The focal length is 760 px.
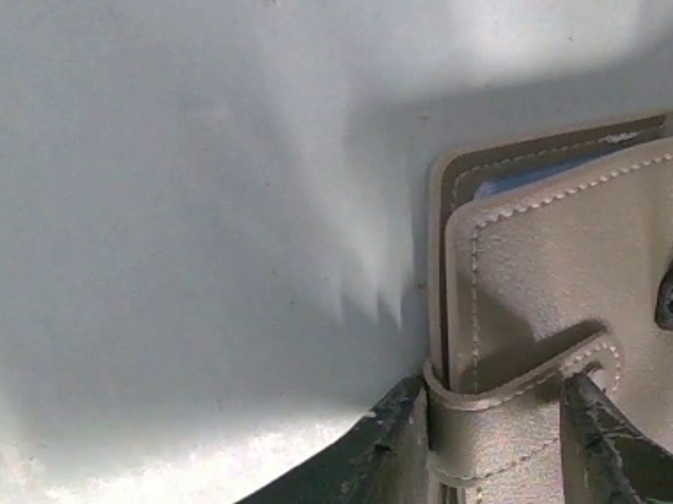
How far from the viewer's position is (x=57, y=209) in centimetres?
10.7

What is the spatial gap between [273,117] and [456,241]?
3.7 cm

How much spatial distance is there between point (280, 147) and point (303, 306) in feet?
0.092

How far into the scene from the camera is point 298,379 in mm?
137

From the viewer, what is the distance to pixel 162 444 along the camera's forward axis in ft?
0.423

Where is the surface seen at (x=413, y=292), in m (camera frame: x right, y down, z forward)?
(0.015, 0.008, 0.142)

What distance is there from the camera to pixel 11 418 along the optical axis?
11.5 centimetres

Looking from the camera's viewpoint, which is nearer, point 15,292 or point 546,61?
point 15,292

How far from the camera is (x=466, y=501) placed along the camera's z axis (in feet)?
0.498

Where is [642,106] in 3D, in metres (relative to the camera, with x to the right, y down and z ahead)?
(0.064, -0.031, 0.153)

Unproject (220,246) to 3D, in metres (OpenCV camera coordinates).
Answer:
(-0.016, -0.001, 0.120)

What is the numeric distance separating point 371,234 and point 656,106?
7.2 cm

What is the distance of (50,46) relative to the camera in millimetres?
100

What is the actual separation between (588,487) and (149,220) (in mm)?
70

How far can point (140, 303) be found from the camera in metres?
0.118

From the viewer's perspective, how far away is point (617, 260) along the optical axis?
0.149 meters

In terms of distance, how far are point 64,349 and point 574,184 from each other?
3.41 inches

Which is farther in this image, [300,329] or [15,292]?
[300,329]

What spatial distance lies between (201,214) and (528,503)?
0.097 meters

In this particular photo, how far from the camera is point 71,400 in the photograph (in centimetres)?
11.8

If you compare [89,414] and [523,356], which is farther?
[523,356]
